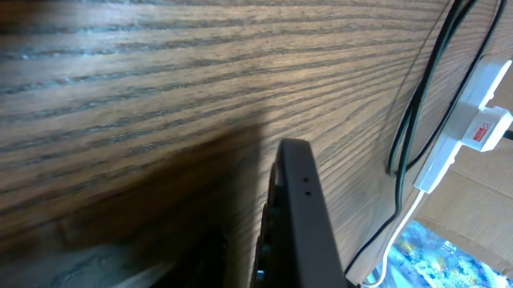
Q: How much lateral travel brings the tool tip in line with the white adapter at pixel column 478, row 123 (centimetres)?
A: 27.9 centimetres to the right
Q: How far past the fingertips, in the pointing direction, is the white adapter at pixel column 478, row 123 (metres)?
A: 0.234 metres
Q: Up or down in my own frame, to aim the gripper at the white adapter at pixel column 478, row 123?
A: down
